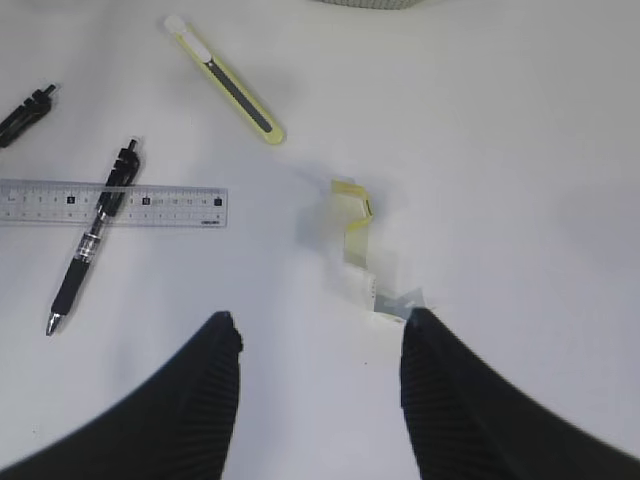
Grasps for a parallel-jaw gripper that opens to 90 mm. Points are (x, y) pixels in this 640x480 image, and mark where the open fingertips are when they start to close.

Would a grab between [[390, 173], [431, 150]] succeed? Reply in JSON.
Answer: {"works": false, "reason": "misses"}

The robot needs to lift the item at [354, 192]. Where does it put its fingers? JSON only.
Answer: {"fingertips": [[333, 213], [373, 188]]}

